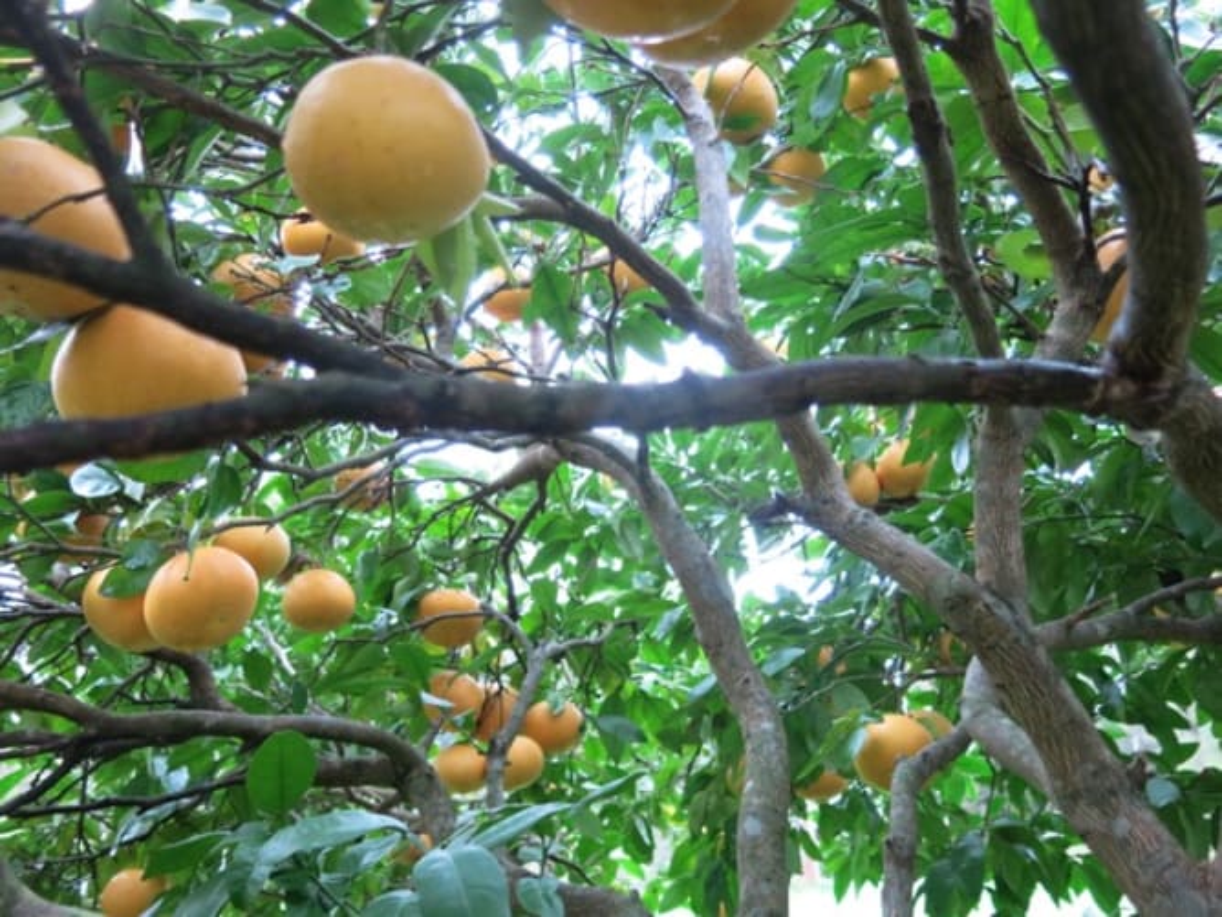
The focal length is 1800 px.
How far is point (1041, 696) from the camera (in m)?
1.313
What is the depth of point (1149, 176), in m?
0.882
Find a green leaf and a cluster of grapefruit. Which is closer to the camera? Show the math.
Green leaf: at (280, 773), depth ≈ 139.7 cm
Cluster of grapefruit: at (216, 593), depth ≈ 158.7 cm
Compare the depths: 139.7 < 158.7
Closer: green leaf
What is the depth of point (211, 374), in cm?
114.8
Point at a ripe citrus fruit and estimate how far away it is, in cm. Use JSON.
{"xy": [385, 151], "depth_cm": 103.4}
